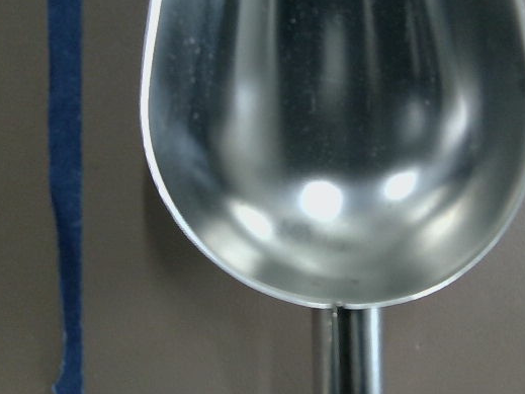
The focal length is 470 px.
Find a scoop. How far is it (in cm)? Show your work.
Position in the image: (340, 114)
Endpoints: (168, 208), (517, 208)
Apparent span = 517 - 168 = 349 px
Actual span ≈ 10.4 cm
Depth = focal length * actual span / apparent span = 470 * 10.4 / 349 = 14.0 cm
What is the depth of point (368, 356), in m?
0.125
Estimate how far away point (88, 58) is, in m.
0.143
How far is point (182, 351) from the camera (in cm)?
16.2
